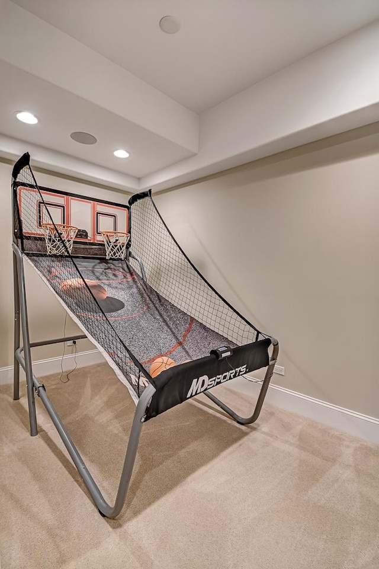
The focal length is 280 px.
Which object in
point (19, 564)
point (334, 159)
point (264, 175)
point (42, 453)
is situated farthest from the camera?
point (264, 175)

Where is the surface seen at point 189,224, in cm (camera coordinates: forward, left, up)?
(344, 0, 74)

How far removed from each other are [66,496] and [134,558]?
0.54 metres

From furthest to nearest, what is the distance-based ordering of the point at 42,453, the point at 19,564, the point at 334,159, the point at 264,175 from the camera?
the point at 264,175 → the point at 334,159 → the point at 42,453 → the point at 19,564

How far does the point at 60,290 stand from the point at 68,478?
1.19 m

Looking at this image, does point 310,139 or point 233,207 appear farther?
point 233,207

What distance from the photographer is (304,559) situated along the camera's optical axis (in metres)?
1.23

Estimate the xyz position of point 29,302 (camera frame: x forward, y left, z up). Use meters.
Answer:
(3.16, 1.80, -0.20)

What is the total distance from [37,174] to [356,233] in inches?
127

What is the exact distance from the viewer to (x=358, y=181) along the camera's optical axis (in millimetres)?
2154

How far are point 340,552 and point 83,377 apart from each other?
2.70 meters

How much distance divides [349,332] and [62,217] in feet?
10.3

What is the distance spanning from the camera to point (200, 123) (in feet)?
9.80

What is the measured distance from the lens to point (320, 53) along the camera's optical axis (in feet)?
6.86

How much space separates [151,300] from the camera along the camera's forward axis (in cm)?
258

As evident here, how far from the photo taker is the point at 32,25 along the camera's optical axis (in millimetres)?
1864

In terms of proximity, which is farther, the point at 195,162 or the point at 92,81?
the point at 195,162

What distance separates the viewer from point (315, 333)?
241cm

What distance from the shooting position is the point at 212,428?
2238mm

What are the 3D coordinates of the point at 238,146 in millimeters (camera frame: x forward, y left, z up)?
(2637, -459, 1294)

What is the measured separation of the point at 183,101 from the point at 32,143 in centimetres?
159

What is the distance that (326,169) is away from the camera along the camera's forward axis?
7.61ft
